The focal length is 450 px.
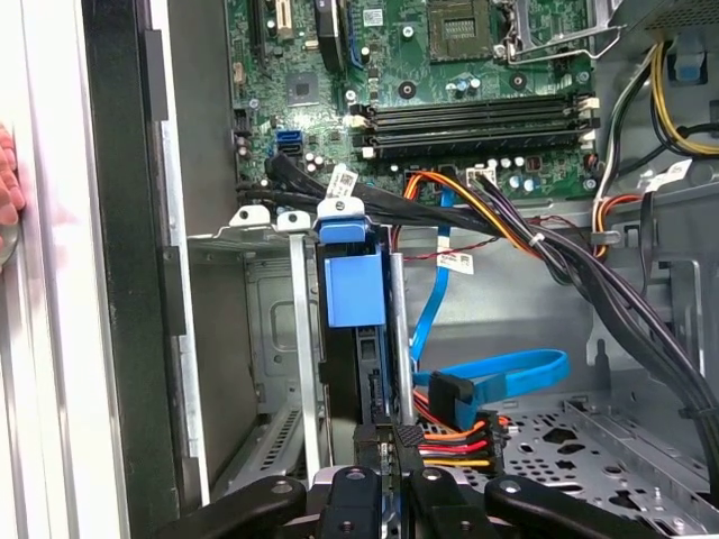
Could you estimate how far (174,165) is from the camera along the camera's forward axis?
158mm

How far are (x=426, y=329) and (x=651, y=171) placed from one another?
0.659 ft

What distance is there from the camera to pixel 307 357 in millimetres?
171

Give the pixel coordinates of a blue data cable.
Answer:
[494, 376]

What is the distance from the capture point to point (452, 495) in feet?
0.337

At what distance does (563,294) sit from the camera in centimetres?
32.1

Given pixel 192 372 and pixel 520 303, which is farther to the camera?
pixel 520 303

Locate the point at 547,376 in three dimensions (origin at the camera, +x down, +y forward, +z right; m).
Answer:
(0.043, 0.185, 0.080)

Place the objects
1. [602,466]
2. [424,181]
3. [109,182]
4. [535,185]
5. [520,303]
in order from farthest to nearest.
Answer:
[520,303]
[535,185]
[424,181]
[602,466]
[109,182]

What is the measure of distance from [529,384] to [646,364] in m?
0.058

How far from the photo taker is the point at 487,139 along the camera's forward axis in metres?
0.277

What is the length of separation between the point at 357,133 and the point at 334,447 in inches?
8.10

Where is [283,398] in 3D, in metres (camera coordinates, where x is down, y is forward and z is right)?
(0.090, 0.323, -0.053)

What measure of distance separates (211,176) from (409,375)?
0.515 feet

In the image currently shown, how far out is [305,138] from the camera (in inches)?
12.02

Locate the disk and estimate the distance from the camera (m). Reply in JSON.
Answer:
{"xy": [349, 282], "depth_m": 0.167}

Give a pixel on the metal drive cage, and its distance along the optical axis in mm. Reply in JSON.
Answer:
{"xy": [253, 230], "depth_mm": 178}

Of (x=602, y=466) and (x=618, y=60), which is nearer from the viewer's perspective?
(x=602, y=466)

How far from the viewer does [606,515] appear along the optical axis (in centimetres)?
9.6

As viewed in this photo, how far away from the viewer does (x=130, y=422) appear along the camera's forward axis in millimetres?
154
